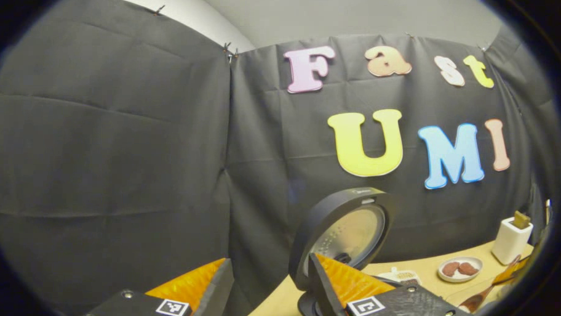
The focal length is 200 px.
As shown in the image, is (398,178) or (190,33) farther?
(190,33)

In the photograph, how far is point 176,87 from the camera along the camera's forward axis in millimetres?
773

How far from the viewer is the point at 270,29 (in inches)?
94.58

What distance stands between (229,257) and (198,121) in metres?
0.823

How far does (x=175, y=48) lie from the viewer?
2.519 ft

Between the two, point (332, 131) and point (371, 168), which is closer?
point (371, 168)

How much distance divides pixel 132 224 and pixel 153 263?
0.620 feet

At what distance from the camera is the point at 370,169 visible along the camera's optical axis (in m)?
0.770

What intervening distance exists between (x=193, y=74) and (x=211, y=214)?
81.7 cm

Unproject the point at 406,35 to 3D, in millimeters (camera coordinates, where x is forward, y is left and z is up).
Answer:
(828, -828, 896)

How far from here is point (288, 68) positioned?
1.028 metres

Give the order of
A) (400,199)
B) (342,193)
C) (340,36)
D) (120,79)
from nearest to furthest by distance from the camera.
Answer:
(342,193) → (120,79) → (400,199) → (340,36)

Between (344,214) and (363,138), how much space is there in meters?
0.623

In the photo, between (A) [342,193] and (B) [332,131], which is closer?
(A) [342,193]

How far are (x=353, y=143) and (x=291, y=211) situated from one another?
0.441 metres

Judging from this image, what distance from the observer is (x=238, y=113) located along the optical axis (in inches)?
41.13

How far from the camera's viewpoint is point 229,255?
906 millimetres

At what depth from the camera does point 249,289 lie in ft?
2.899

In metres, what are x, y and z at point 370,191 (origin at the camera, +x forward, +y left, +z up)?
(0.306, -0.154, -0.065)

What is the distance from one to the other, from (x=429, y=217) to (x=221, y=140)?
110.8 cm

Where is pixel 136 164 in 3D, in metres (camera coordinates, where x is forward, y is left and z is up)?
(0.560, 0.509, -0.025)

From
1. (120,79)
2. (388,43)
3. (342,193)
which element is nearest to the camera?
(342,193)

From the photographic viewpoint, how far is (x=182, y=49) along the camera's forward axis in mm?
814
